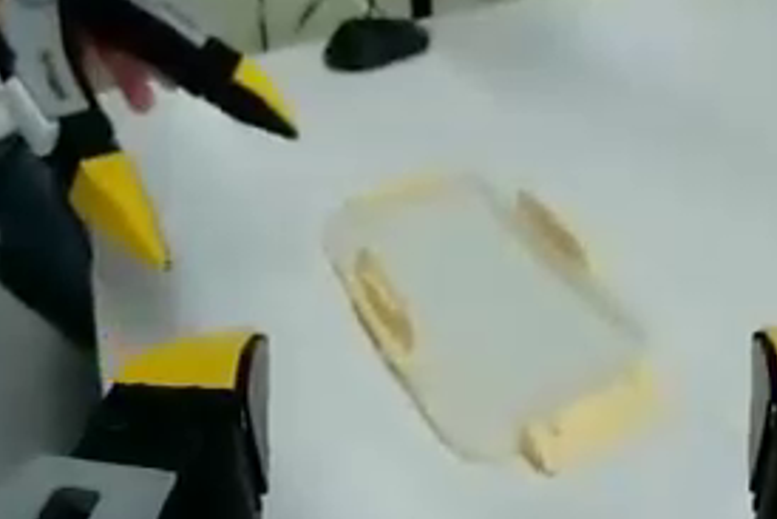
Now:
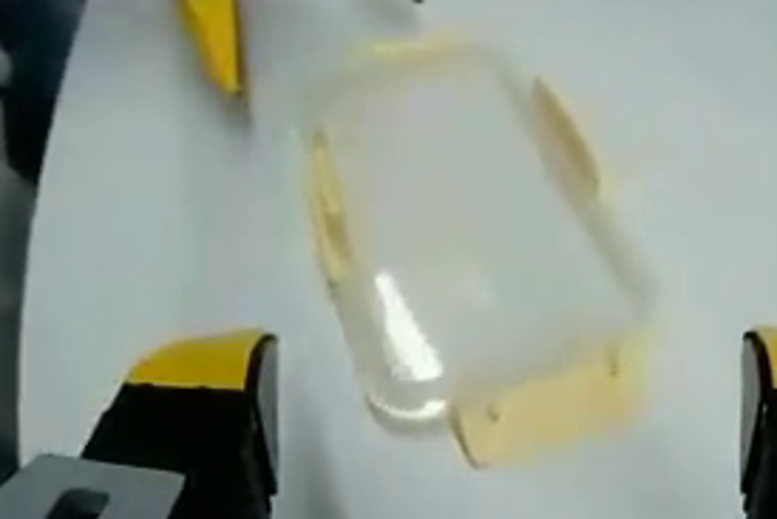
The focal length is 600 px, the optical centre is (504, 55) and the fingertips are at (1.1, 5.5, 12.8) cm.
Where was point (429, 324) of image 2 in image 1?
[481, 382]
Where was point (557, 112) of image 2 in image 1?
[541, 212]
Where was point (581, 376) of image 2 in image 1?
[609, 395]
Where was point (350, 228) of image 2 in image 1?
[411, 325]
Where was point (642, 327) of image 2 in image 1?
[646, 356]
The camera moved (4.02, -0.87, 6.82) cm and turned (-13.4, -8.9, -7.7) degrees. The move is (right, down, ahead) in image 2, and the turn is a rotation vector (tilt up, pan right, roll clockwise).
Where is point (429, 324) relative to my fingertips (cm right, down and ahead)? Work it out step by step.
Same point in image 1: (481, 382)
Lens distortion: significant, but it mostly cancels in the depth
Corrected for the turn = (481, 382) rotated by (13.4, 8.9, 7.7) degrees = (542, 219)
Disparity in x = 542 - 429 = 113 px
Pixels from centre = 542 - 504 = 38 px
Depth = (focal length * move right - pixels from centre * move ahead) / disparity = (600 * 4.02 - 38 * 6.82) / 113 = (2412 - 259.16) / 113 = 2152.84 / 113 = 19.1 cm
Right of the camera: about -2.6 cm
Down from the camera: about 9.2 cm
From the fingertips = (right, down, depth) - fingertips = (-2.6, 9.2, 19.1) - (1.1, 5.5, 12.8) = (-3.7, 3.7, 6.3) cm
Between the fingers? no
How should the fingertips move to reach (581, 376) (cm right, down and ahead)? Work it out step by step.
Same point in image 1: (609, 395)
Lens distortion: too large to triangulate
Estimated depth: about 18.0 cm
Right of the camera: about 2.6 cm
Down from the camera: about 10.8 cm
From the fingertips = (right, down, depth) - fingertips = (2.6, 10.8, 18.0) - (1.1, 5.5, 12.8) = (1.5, 5.3, 5.2) cm
Between the fingers? no
